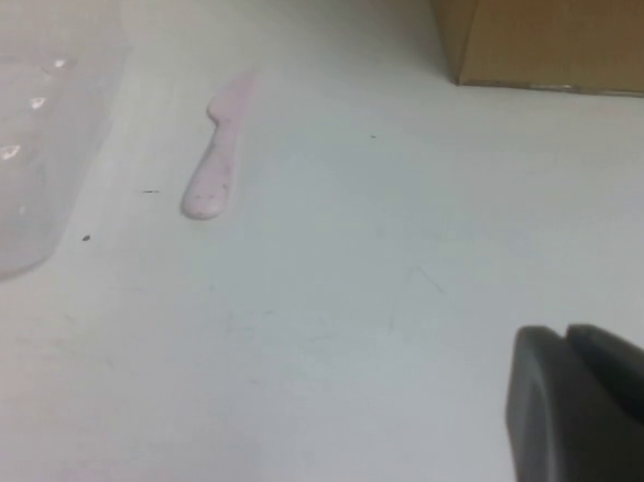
The distance between the lens and the spot at pixel 626,329 is 11.7 inches.
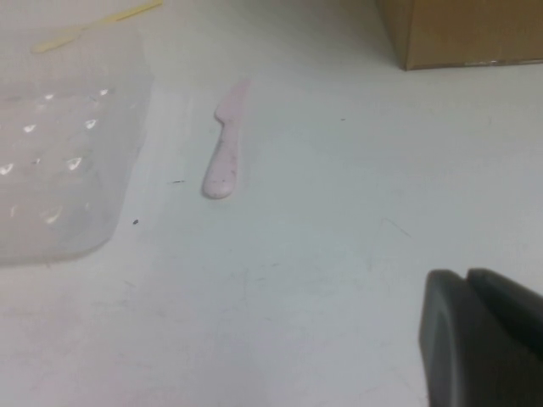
The distance between the lens and the spot at pixel 493,27 is 16.7 inches.
